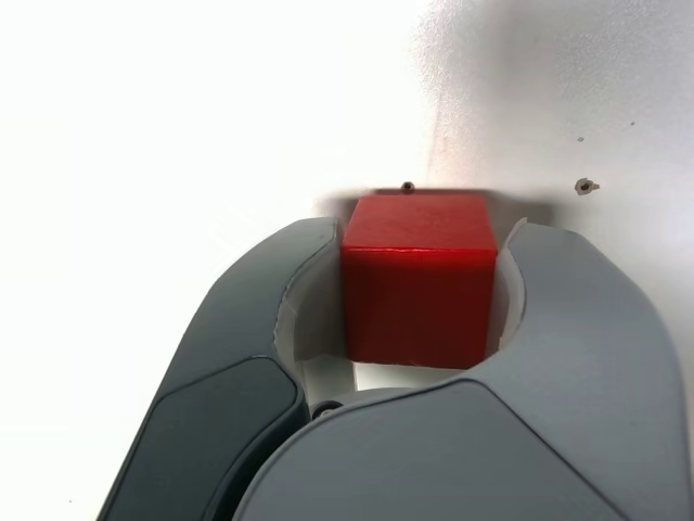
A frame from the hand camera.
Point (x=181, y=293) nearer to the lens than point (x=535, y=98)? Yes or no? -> No.
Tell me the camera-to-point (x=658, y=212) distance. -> Roughly 5.3 inches from the viewpoint.
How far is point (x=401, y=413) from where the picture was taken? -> That's 2.4 inches.
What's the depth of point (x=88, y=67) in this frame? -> Estimated at 6.0 inches.
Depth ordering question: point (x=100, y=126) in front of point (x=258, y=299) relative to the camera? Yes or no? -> No.
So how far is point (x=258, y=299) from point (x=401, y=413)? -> Best guess: 1.6 inches.
